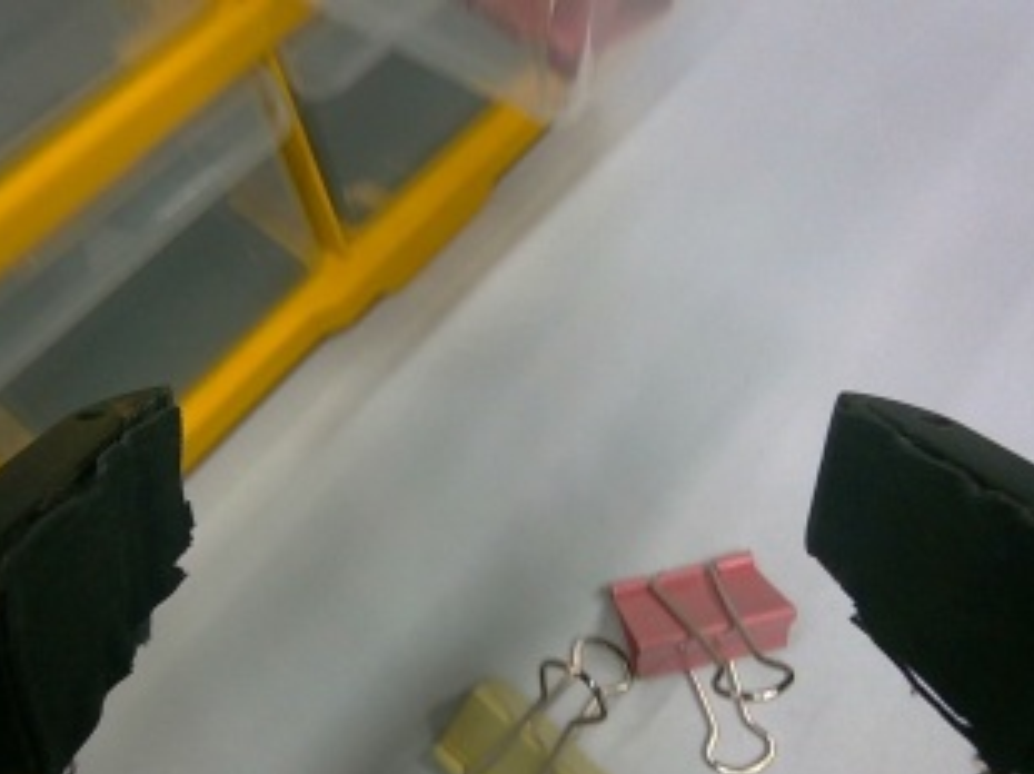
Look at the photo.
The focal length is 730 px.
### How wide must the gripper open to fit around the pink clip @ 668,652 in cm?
2.6

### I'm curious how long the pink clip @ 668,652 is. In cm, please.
4.2

